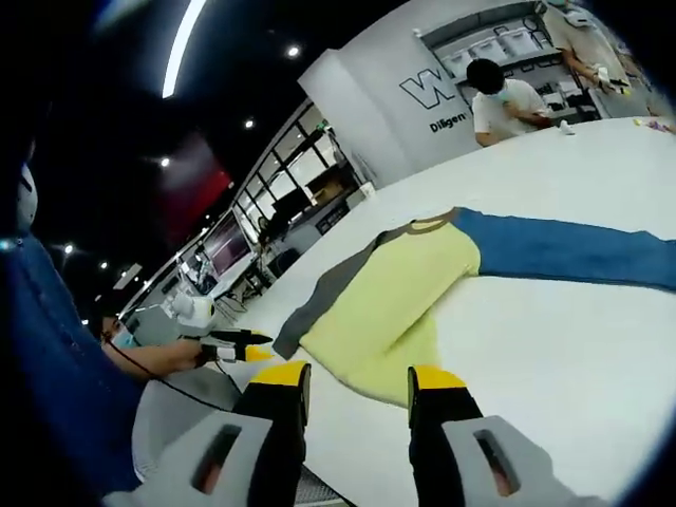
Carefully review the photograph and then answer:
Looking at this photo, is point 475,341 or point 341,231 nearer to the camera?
point 475,341

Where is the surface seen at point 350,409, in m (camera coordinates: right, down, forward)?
(0.002, 0.160, 0.206)

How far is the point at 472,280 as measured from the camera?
0.263m

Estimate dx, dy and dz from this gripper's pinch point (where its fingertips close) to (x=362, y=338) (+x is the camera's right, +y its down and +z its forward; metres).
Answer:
(0.008, 0.048, 0.166)

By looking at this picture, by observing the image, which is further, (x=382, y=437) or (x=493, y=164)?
(x=493, y=164)

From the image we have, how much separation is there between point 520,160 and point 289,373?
0.750 metres

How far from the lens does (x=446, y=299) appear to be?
0.267 metres

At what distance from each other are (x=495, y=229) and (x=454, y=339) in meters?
0.208

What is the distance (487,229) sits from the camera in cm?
31.9

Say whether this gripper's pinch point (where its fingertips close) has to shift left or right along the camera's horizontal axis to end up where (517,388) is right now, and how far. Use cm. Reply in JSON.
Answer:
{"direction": "right", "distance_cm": 12.6}

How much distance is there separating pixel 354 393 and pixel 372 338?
7.9 cm

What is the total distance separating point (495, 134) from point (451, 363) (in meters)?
1.126

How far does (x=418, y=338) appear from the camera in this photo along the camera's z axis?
9.24 inches

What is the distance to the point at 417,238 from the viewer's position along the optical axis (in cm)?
45.2

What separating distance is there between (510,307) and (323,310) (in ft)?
1.078

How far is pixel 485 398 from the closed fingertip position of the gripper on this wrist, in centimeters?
11.8

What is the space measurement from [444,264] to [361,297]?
0.153 meters

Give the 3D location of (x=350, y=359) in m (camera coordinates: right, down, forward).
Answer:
(0.002, 0.125, 0.269)

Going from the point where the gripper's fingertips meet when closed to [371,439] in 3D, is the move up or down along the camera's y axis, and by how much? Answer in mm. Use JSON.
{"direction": "down", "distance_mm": 111}

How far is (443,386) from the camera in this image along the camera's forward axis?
0.249ft

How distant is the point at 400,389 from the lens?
0.622ft

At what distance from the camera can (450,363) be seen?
0.188 meters

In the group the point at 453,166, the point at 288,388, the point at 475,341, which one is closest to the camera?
the point at 288,388

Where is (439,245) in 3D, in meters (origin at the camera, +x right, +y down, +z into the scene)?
(0.163, -0.031, 0.375)

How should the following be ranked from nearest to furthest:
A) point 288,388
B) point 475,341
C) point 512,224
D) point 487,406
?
point 288,388 < point 487,406 < point 475,341 < point 512,224

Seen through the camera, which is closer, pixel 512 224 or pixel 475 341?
pixel 475 341

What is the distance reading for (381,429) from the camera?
166mm
